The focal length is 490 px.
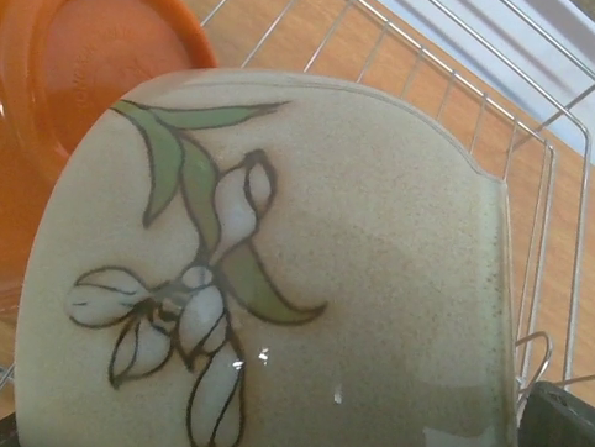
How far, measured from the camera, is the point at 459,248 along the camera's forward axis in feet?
0.24

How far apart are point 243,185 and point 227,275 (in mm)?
15

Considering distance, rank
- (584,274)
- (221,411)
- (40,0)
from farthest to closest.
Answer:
(584,274), (40,0), (221,411)

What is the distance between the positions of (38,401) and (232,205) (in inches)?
1.60

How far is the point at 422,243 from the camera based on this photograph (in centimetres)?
7.4

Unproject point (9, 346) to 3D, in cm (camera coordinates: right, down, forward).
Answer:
(-11.3, 4.8, 19.1)

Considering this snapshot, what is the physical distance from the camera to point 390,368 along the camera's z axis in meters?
0.07

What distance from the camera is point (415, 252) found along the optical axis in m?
0.07

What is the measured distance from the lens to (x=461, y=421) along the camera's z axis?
69 mm

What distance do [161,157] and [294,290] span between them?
3.2cm

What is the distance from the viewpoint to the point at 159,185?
79 mm

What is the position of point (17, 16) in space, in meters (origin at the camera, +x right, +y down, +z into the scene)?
(-0.054, -0.040, 0.095)

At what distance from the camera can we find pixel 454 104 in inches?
14.49

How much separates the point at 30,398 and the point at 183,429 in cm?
2.4

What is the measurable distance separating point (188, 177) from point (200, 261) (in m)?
0.01

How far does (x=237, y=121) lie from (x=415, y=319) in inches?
1.71

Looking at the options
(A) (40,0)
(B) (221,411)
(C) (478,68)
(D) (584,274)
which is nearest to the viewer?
(B) (221,411)

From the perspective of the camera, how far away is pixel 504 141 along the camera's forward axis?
37.8cm

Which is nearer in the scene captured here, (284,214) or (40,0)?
(284,214)

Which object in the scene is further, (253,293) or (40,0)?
(40,0)

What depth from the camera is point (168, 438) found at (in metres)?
0.07

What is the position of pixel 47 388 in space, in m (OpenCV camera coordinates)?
(-0.037, 0.024, 0.071)
